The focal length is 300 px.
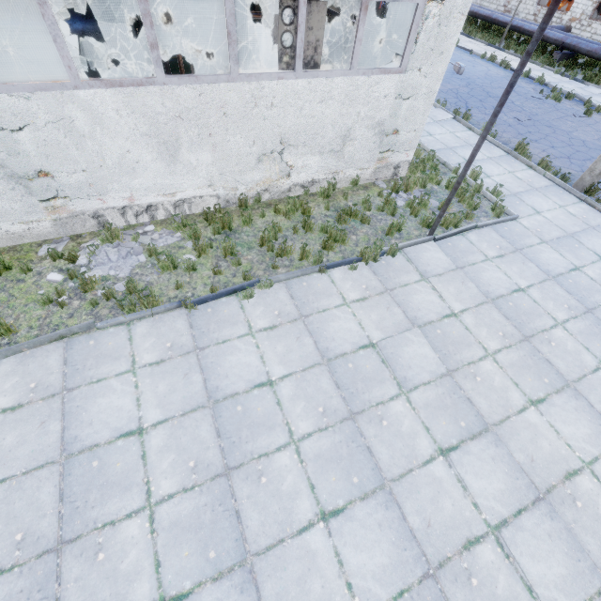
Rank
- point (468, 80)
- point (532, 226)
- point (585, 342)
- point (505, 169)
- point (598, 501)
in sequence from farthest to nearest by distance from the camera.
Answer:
point (468, 80) > point (505, 169) > point (532, 226) > point (585, 342) > point (598, 501)

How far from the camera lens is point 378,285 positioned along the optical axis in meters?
6.49

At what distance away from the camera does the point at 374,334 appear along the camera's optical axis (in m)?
5.72

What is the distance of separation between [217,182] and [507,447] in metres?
7.64

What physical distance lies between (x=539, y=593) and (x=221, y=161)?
872cm

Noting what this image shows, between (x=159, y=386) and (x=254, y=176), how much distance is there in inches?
206

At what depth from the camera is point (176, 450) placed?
425 cm

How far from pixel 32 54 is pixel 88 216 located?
210 inches

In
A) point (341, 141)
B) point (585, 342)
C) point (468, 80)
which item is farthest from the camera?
point (468, 80)

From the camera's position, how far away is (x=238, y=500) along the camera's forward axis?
396 centimetres

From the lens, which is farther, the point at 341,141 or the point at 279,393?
the point at 341,141

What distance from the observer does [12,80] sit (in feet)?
26.6

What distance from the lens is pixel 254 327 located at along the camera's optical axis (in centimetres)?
560

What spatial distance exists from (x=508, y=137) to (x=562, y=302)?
8.72m

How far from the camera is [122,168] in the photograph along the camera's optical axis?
19.9 ft

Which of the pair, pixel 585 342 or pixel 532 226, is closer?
pixel 585 342

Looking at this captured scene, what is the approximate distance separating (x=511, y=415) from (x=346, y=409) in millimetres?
2770

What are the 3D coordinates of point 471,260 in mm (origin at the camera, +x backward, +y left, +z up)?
(-7246, -4133, 962)

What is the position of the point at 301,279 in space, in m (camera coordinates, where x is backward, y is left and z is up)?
(-6.43, -0.03, 0.45)

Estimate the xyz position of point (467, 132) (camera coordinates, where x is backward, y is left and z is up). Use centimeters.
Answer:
(-1185, -657, 661)

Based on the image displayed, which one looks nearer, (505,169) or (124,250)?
(124,250)

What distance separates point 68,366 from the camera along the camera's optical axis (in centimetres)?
486

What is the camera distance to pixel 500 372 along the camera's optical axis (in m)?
5.45
